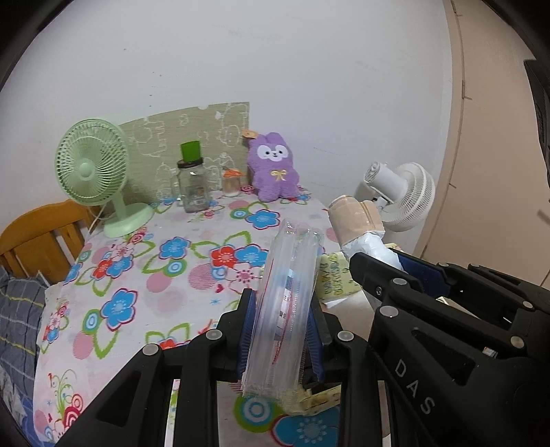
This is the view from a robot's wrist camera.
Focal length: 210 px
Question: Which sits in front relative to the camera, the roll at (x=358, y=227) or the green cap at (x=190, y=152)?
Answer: roll

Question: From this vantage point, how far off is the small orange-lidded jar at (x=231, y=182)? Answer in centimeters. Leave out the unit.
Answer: 59.2

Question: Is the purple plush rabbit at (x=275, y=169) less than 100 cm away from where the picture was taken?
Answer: Yes.

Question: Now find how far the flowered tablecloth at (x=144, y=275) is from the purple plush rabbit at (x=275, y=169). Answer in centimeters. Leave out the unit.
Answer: 42.5

